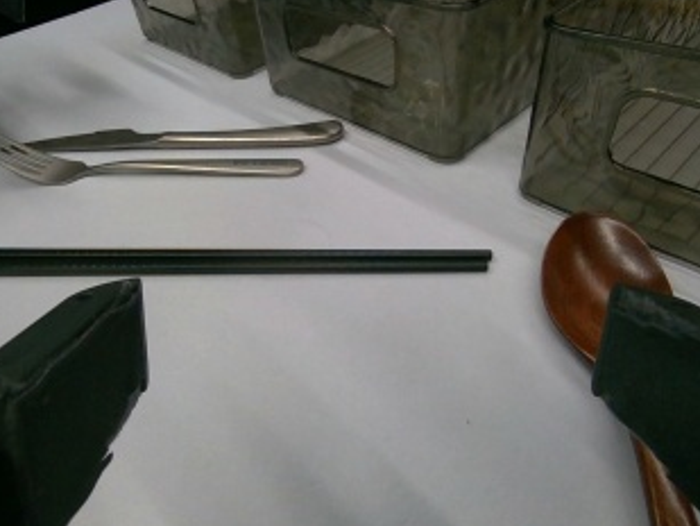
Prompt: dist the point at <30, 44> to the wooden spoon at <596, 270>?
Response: Approximately 52.5 centimeters.

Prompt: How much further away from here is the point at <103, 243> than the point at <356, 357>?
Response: Depth difference is 5.7 centimeters.

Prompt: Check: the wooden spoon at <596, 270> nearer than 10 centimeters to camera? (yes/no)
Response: no

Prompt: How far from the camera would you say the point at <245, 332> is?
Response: 19.0 centimeters.

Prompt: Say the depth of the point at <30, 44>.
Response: I'd estimate 45.1 centimeters.

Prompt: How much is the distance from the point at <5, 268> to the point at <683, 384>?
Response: Just about 26.1 centimeters.

